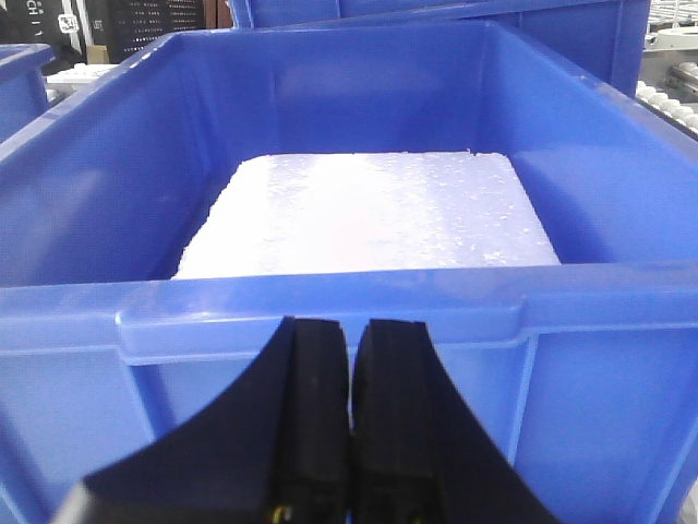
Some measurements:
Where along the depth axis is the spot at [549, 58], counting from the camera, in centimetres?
40.7 cm
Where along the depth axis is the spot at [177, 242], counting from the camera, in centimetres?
49.3 cm
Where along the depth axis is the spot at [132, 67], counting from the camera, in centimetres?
44.0 cm
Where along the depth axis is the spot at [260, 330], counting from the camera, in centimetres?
15.9 cm
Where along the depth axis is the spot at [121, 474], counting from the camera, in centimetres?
6.7 cm
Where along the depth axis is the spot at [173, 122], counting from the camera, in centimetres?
52.6 cm
